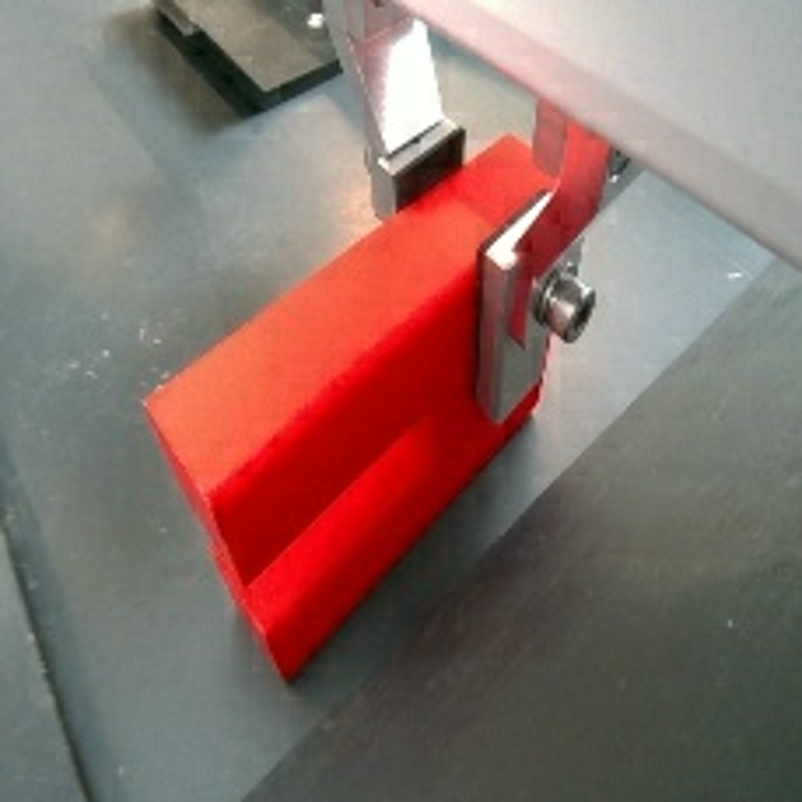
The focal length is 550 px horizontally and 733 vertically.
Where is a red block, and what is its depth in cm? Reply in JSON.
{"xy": [323, 436], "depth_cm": 11.1}
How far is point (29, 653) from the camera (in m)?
0.129
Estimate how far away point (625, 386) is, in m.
0.188
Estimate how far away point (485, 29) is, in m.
0.081
